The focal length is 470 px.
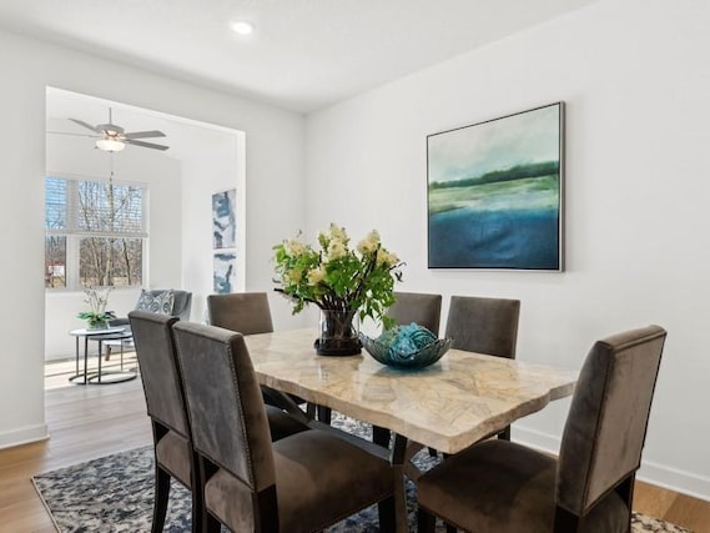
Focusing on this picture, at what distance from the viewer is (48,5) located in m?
2.69

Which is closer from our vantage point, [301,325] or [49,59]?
[49,59]

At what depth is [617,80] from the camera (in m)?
2.50

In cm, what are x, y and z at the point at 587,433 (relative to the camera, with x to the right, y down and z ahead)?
(56, 40, 111)

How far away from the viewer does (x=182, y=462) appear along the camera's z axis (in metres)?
1.71

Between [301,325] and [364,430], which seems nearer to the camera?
[364,430]

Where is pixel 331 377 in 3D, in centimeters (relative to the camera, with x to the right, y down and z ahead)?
(-8, 40, 172)

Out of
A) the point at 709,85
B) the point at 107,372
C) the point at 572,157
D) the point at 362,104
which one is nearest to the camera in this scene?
the point at 709,85

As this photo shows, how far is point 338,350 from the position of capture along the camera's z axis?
6.80 ft

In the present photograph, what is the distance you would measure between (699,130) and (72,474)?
11.9ft

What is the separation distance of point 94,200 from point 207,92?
3.08 m

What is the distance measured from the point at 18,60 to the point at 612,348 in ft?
11.9

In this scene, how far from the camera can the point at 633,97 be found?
2.44 metres

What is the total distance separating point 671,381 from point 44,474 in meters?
3.30

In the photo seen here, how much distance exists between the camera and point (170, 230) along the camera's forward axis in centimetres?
663

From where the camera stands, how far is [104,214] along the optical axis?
617 cm

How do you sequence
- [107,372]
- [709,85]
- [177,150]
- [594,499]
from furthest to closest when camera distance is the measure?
[177,150] → [107,372] → [709,85] → [594,499]

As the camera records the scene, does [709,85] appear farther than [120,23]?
No

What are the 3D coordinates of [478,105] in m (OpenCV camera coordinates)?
(0.83, -1.08, 3.16)

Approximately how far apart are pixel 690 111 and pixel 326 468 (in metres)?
2.34

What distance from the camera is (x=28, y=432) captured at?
3039 mm

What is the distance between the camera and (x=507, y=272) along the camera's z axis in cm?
301

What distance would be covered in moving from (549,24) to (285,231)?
2741 mm
